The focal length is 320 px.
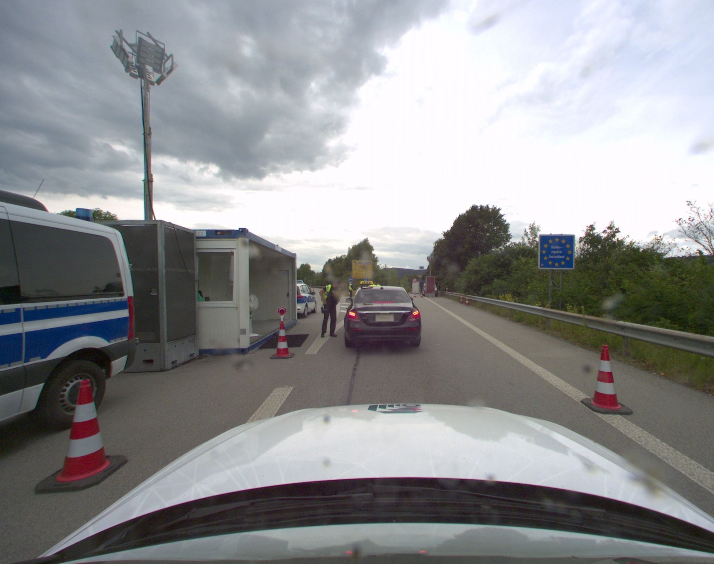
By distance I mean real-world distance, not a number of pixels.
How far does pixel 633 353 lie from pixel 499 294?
15.6 m

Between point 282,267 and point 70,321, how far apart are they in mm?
9755

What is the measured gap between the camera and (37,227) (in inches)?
138

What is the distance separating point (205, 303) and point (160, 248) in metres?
1.81

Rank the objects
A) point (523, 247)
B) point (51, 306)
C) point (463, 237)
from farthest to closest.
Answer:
point (463, 237), point (523, 247), point (51, 306)

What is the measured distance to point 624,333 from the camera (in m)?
6.09

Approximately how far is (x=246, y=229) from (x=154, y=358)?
3.13 meters

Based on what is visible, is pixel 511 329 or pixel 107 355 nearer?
pixel 107 355

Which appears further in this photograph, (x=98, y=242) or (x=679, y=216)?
(x=679, y=216)

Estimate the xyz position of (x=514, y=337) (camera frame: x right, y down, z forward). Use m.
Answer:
(4.52, 1.55, 8.74)

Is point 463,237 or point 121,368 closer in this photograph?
point 121,368

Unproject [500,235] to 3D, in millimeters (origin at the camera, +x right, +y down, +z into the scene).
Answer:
(18710, -6027, 39964)

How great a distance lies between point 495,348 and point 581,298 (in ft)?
25.6

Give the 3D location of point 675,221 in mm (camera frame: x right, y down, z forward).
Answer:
(10991, -2076, 9979)

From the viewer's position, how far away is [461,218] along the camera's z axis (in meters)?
41.1

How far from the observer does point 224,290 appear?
12197 mm

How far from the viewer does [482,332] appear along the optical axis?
9.55 meters

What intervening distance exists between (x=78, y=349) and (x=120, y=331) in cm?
63

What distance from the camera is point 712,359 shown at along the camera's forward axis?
14.7ft

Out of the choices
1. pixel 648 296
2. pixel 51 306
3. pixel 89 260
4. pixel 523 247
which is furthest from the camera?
pixel 523 247

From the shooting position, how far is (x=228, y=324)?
7586mm

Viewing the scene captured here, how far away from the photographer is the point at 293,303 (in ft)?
44.0

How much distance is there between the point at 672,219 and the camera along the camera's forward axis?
9.93m
